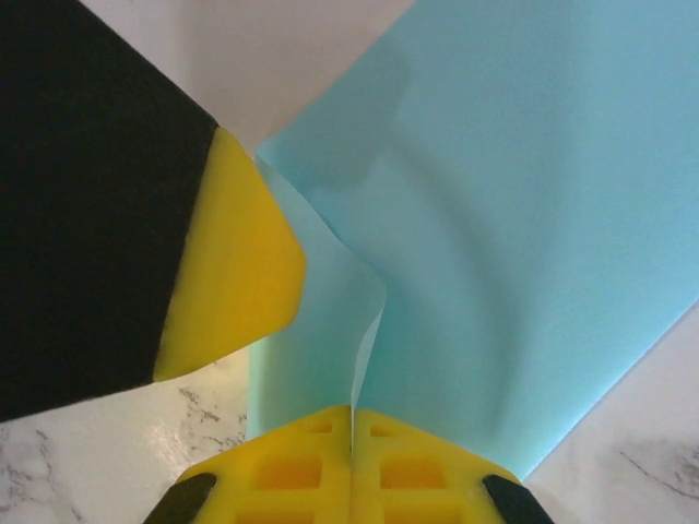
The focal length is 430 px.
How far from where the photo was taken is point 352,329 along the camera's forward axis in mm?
102

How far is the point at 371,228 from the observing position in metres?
0.11

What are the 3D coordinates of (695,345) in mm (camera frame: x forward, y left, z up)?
(88, -72, -17)

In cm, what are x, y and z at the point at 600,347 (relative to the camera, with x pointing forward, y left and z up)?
(9.1, -5.4, -1.8)

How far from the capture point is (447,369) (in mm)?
96

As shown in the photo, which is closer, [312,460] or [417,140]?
[312,460]

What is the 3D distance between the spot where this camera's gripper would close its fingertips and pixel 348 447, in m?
0.02

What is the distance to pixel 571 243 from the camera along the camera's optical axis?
0.10 m

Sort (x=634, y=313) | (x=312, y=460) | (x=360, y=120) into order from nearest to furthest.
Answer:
(x=312, y=460)
(x=634, y=313)
(x=360, y=120)

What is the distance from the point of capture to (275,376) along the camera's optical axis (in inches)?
4.02

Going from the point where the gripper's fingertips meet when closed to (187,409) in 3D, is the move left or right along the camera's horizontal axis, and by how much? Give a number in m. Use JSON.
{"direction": "left", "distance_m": 0.040}

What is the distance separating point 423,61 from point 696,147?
67mm

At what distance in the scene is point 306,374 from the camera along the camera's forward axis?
101mm

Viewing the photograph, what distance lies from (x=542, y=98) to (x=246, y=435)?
0.11 metres

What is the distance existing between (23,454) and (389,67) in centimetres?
13.9

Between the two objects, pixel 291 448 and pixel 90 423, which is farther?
pixel 90 423

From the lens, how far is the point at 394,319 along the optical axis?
100mm

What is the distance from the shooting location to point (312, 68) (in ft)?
0.39

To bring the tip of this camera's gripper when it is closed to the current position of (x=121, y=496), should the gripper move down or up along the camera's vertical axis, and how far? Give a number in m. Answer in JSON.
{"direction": "down", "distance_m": 0.019}

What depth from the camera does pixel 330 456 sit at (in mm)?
69

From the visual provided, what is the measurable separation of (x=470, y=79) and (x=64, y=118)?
94 mm

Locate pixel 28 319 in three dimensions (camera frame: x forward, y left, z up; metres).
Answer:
(0.046, 0.035, -0.006)

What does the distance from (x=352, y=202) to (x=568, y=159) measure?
0.173 ft

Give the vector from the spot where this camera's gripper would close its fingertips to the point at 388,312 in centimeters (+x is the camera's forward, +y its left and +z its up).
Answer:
(0.8, -0.9, 2.5)

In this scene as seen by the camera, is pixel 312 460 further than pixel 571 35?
No

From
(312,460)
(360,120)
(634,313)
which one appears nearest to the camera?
(312,460)
